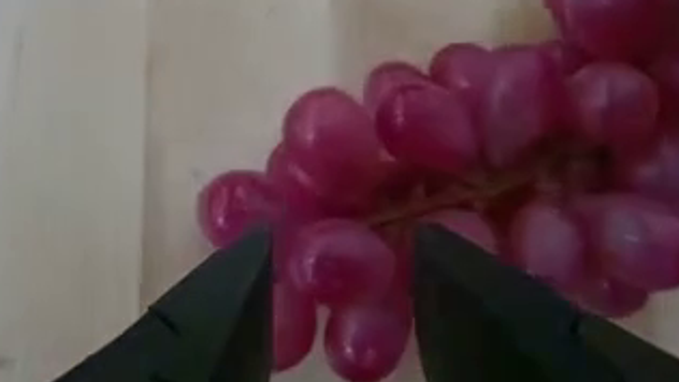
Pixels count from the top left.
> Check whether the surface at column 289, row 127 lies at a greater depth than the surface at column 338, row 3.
Nope
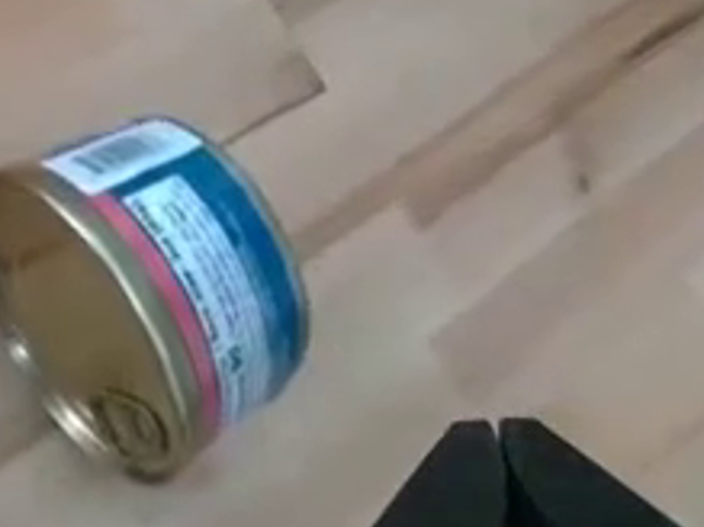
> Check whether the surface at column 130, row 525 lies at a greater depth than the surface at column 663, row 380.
Nope
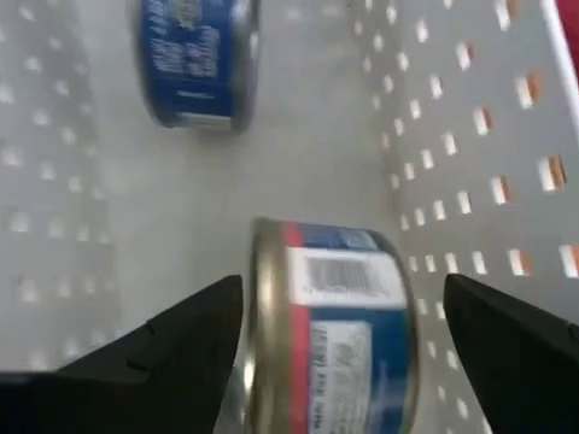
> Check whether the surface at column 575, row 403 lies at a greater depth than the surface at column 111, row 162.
Nope
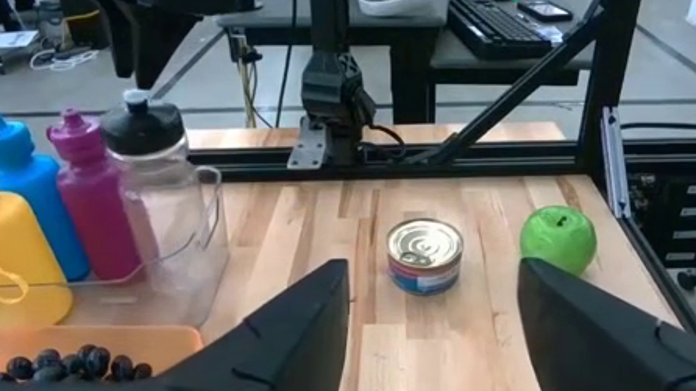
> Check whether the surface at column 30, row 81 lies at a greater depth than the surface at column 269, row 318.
Yep
